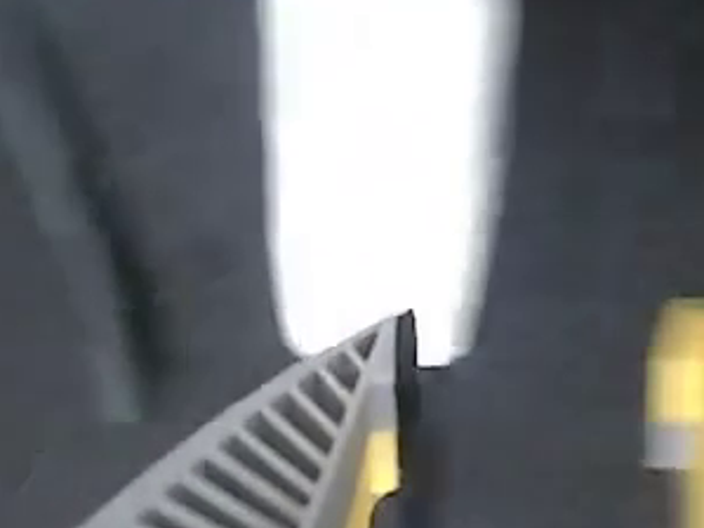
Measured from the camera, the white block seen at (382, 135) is 13.5 centimetres away.
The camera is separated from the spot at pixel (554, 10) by 13.4 centimetres.
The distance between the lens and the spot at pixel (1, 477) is 18.0 centimetres.
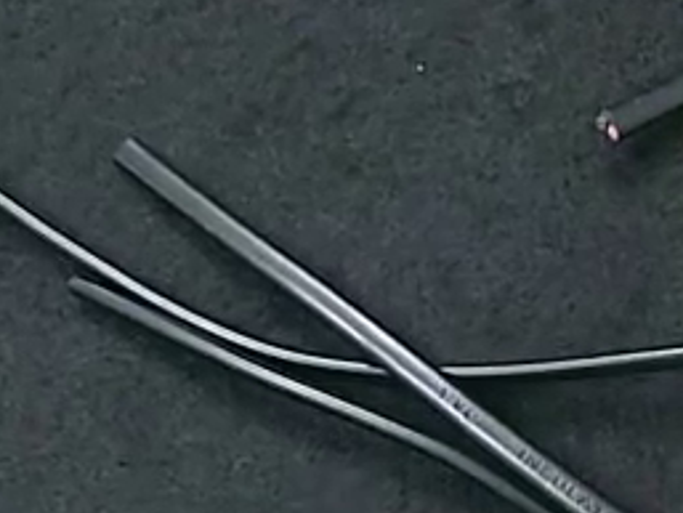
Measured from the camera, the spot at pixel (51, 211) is 19.4 centimetres away.
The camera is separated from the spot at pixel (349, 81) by 19.7 centimetres.
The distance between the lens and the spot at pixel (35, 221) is 19.0 centimetres.
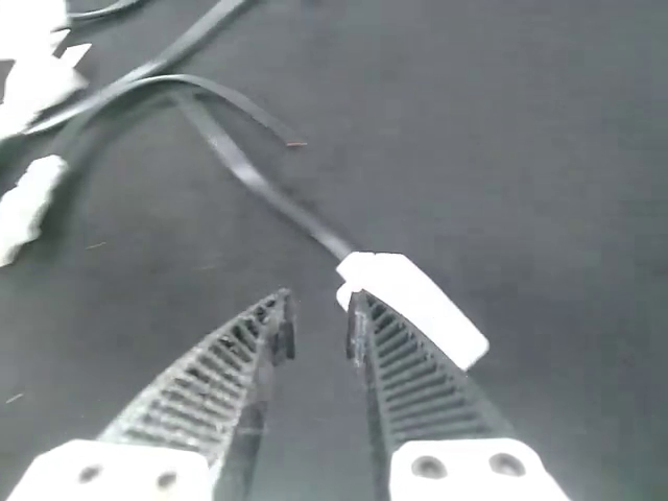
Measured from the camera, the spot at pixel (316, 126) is 21.1 centimetres away.
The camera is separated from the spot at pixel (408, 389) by 9.4 centimetres.
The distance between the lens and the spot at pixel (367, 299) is 13.2 centimetres.
